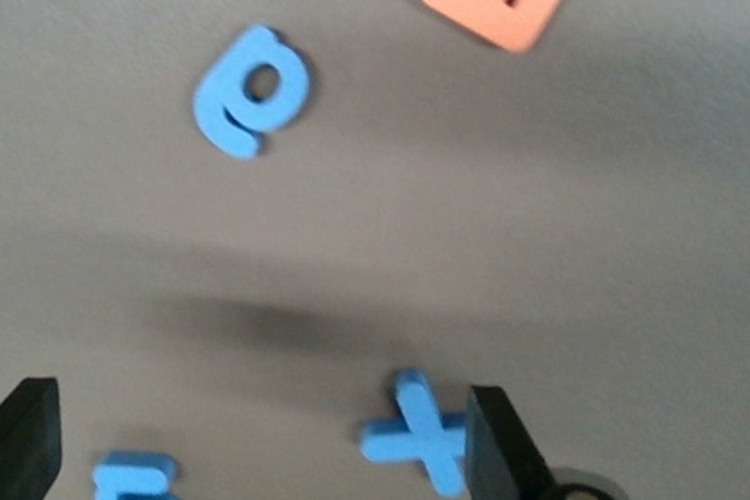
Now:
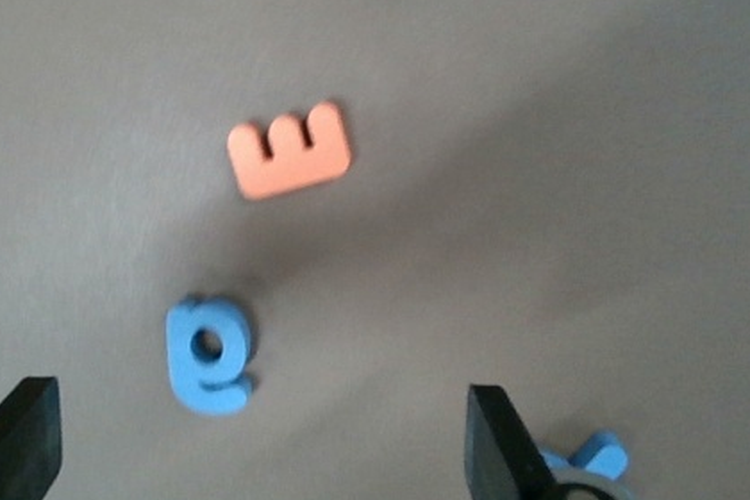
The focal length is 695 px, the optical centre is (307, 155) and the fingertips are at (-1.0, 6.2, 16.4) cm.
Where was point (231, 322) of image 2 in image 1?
[299, 83]
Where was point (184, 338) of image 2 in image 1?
[246, 61]
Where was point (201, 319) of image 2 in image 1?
[278, 58]
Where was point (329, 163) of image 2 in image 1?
[509, 33]
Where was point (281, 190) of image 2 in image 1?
[449, 16]
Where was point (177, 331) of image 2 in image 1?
[246, 50]
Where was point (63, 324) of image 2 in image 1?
out of view
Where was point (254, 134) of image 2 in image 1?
out of view
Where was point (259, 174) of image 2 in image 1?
out of view
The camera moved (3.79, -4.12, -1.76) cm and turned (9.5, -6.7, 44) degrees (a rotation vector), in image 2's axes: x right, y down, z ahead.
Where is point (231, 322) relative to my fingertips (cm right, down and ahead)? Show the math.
In image 1: (299, 83)
Lens distortion: small
Without the rotation = (299, 83) rotated by (-9.5, 6.7, -44) degrees = (367, 184)
Shift in y = 184 - 322 = -138 px
Pixels from centre = 184 - 155 = 29 px
Depth = (focal length × move down - pixels from centre × move ahead) / shift = (695 × (-4.12) - 29 × (-1.76)) / (-138) = (-2863.4 - (-51.04)) / (-138) = -2812.36 / (-138) = 20.4 cm
Right of the camera = (x - centre x) × depth / focal length = (231 - 307) × 20.4 / 695 = -2.2 cm
Down from the camera = (y - centre y) × depth / focal length = (322 - 155) × 20.4 / 695 = 4.9 cm
Offset = (right, down, depth) - fingertips = (-2.2, 4.9, 20.4) - (-1.0, 6.2, 16.4) = (-1.2, -1.3, 4.0) cm
Between the fingers? no
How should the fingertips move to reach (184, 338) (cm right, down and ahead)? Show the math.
In image 1: (246, 61)
Lens distortion: small
Without the rotation = (246, 61) rotated by (-9.5, 6.7, -44) degrees = (314, 205)
Shift in y = 205 - 338 = -133 px
Pixels from centre = 205 - 155 = 50 px
Depth = (focal length × move down - pixels from centre × move ahead) / shift = (695 × (-4.12) - 50 × (-1.76)) / (-133) = (-2863.4 - (-88)) / (-133) = -2775.4 / (-133) = 20.9 cm
Right of the camera = (x - centre x) × depth / focal length = (184 - 307) × 20.9 / 695 = -3.7 cm
Down from the camera = (y - centre y) × depth / focal length = (338 - 155) × 20.9 / 695 = 5.5 cm
Offset = (right, down, depth) - fingertips = (-3.7, 5.5, 20.9) - (-1.0, 6.2, 16.4) = (-2.7, -0.7, 4.5) cm
Between the fingers? no
